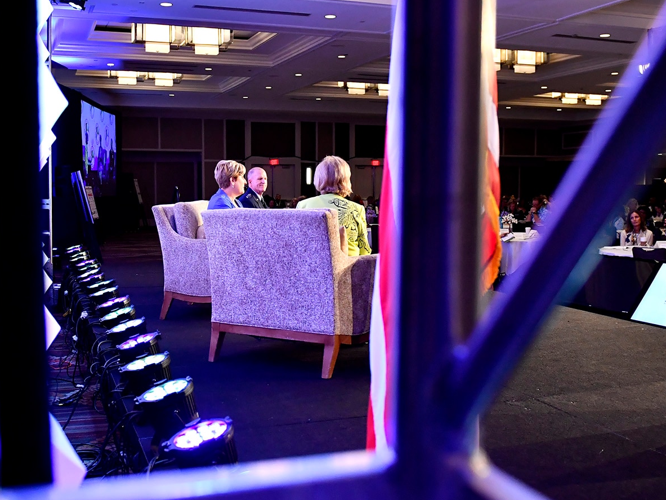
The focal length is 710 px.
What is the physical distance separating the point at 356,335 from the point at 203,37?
267 inches

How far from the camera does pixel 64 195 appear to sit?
25.5 feet

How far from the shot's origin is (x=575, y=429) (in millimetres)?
2825

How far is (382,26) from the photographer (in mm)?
8153

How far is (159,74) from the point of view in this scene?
13296 mm

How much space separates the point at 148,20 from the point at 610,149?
8.18 m

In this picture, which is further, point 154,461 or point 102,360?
point 102,360

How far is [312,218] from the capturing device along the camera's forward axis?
354cm

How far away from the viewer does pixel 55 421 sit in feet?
1.32

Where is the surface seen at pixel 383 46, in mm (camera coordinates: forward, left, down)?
(9318, -653, -2663)

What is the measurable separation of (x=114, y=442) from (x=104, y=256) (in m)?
8.49

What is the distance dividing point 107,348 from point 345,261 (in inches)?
52.3

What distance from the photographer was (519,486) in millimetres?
327

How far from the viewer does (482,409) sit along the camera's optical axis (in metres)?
0.33

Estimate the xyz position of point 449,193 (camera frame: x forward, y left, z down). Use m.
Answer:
(0.34, -0.06, -0.03)

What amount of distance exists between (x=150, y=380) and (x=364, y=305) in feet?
6.13

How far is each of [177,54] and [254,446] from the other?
9076 millimetres

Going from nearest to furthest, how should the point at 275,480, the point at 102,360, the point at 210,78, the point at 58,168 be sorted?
the point at 275,480 → the point at 102,360 → the point at 58,168 → the point at 210,78

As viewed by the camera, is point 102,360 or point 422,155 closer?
point 422,155

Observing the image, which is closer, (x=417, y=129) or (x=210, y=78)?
(x=417, y=129)

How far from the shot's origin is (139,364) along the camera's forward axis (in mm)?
2071

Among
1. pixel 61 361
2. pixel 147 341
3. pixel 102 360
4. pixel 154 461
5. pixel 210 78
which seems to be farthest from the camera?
pixel 210 78

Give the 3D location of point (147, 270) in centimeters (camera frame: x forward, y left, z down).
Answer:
(874, 230, 25)
